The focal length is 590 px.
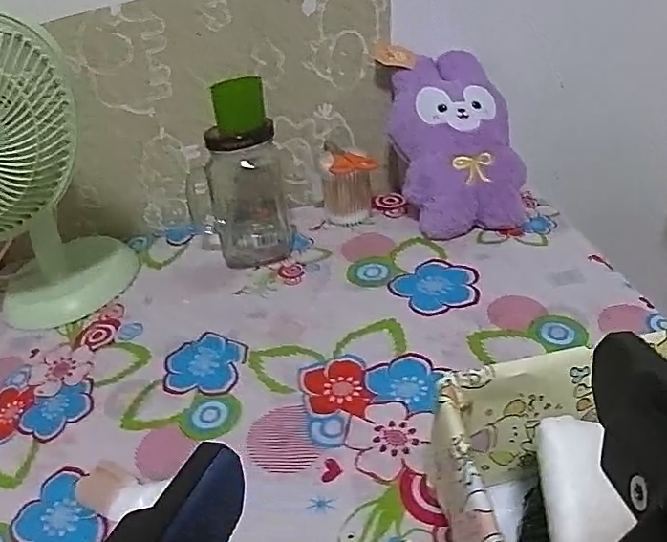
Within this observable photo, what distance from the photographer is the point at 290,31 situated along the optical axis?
637 millimetres

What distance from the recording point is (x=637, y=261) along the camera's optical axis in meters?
0.85

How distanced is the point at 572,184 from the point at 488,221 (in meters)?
0.24

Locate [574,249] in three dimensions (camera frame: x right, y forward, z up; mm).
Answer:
(245, 565, 23)

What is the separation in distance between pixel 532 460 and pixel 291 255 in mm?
373

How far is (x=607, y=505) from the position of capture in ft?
0.73

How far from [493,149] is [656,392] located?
55.8 cm

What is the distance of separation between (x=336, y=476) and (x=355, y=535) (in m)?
0.05

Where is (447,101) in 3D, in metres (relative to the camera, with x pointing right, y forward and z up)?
(0.119, 0.612, 0.184)

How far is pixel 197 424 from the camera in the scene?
16.37 inches

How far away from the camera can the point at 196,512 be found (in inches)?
3.87

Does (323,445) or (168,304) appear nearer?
(323,445)

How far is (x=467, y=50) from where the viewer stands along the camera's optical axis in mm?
668

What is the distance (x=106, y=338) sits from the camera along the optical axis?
20.82 inches

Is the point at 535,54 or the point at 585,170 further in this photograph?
the point at 585,170

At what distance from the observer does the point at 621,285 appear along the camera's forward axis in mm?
497

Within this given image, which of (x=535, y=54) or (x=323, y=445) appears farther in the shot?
(x=535, y=54)
